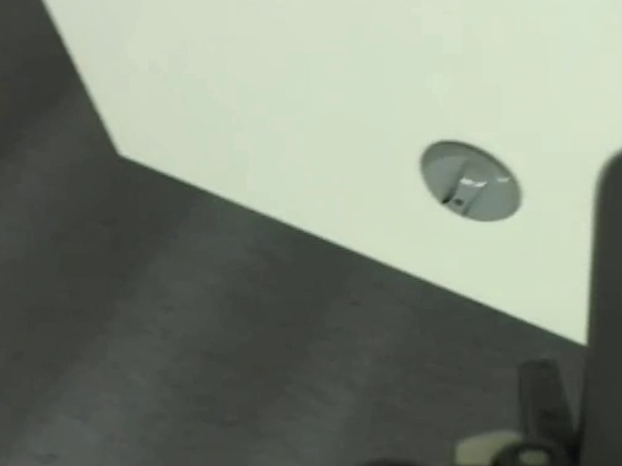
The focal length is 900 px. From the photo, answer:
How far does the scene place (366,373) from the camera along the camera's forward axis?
115.4 cm

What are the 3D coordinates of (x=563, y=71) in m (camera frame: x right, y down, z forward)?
(0.135, -0.087, 0.475)

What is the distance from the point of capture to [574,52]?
46.0 centimetres

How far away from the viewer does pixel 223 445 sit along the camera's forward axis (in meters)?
1.128

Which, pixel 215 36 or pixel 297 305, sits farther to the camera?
pixel 297 305

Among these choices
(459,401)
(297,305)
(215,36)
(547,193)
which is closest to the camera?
(547,193)

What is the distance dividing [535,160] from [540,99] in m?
0.054

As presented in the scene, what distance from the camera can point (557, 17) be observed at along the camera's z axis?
0.449 m

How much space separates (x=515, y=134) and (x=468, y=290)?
0.693 ft

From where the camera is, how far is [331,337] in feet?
3.900

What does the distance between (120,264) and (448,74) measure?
0.826 meters

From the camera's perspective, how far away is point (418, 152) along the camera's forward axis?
0.609 metres

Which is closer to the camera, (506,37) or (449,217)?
(506,37)

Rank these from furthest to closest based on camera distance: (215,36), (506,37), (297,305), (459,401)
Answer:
1. (297,305)
2. (459,401)
3. (215,36)
4. (506,37)

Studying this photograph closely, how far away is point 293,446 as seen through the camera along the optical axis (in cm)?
111.5

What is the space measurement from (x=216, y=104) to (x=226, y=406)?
55.1cm

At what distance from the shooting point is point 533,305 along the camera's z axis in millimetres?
686

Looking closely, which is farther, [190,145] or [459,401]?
[459,401]

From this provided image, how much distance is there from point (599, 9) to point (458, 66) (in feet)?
0.349

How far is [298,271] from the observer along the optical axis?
1.249m

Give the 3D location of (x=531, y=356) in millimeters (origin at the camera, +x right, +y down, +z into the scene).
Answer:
(284, 158, 1127)

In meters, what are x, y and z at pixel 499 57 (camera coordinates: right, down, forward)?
(0.104, -0.097, 0.494)

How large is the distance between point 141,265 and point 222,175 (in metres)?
0.512
